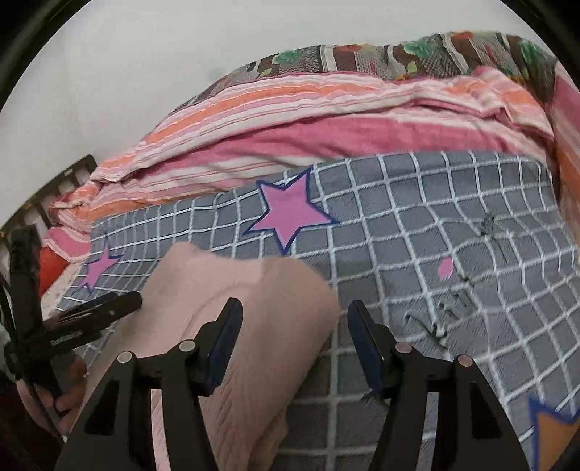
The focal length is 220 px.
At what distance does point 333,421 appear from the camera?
0.361ft

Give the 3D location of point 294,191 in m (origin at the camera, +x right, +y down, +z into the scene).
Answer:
(0.000, -0.075, 0.293)

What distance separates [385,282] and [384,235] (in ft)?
0.203

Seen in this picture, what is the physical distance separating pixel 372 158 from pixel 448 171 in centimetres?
10.2

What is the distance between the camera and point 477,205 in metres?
0.207

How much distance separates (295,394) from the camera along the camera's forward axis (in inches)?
5.27

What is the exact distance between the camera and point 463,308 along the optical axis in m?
0.141

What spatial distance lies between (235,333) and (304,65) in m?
0.456

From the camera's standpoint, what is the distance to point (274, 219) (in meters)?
0.299

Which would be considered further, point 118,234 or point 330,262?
point 118,234

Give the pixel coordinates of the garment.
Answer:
(253,300)

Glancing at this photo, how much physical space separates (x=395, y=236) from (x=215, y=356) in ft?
0.703

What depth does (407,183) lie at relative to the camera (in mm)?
242

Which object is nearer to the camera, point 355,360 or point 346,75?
point 355,360

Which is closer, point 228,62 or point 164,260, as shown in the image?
point 164,260

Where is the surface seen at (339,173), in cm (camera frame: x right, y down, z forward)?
(5.7, -9.3, 26.8)

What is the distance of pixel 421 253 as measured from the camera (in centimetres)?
20.0

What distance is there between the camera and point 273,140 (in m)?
0.294
